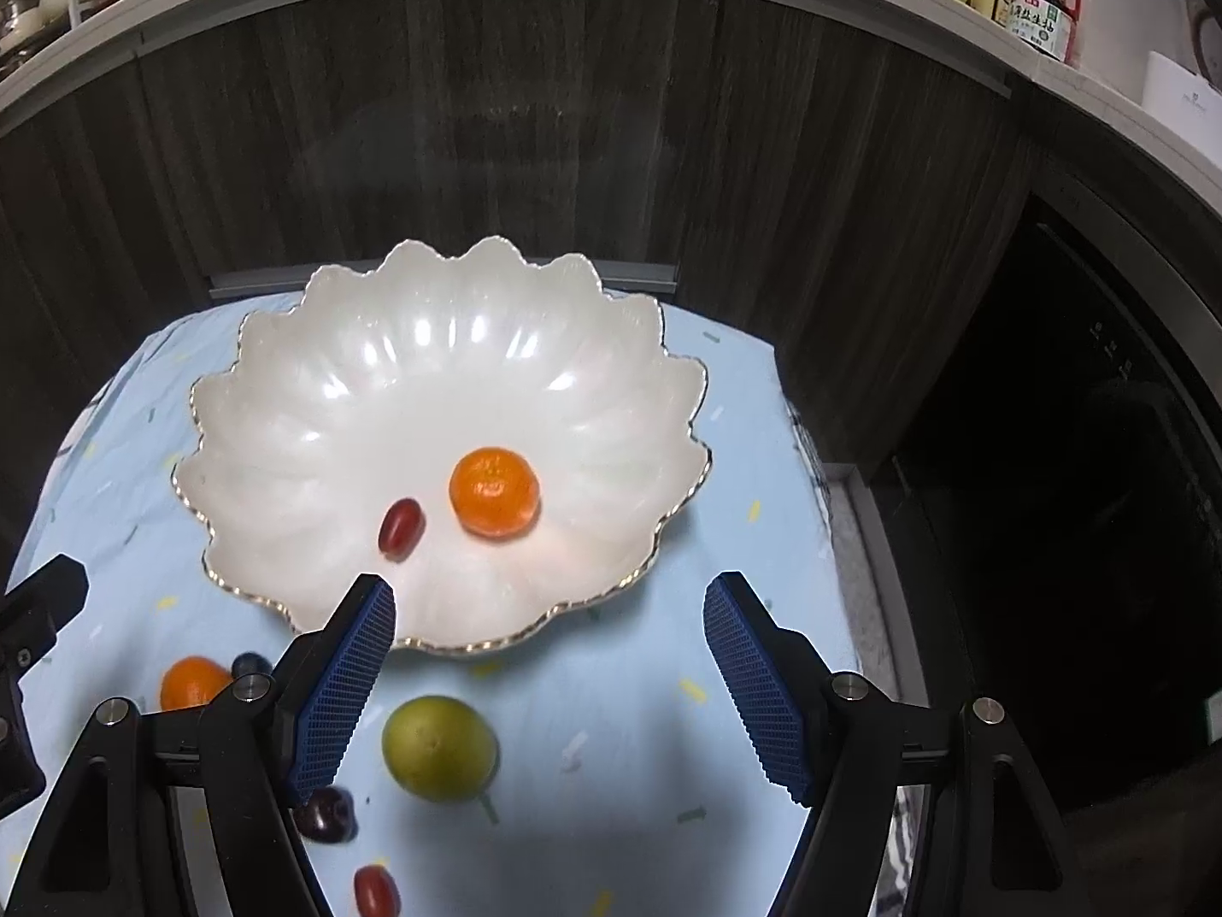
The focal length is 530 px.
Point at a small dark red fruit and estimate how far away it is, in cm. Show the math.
Position in the image: (405, 520)
Edges: (387, 557), (415, 500)
Size in pixels = sqrt((415 - 387)**2 + (557 - 500)**2) = 64 px
Real size ~ 3.3 cm
Distance from the camera = focal length * real size / size in pixels = 530 * 3.3 / 64 = 27.3 cm
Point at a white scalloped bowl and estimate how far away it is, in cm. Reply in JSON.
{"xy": [353, 401], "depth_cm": 33.5}
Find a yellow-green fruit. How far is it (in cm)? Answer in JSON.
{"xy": [438, 743], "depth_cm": 17.5}
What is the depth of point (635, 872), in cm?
16.8
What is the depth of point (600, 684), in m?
0.229
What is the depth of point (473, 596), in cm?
25.1
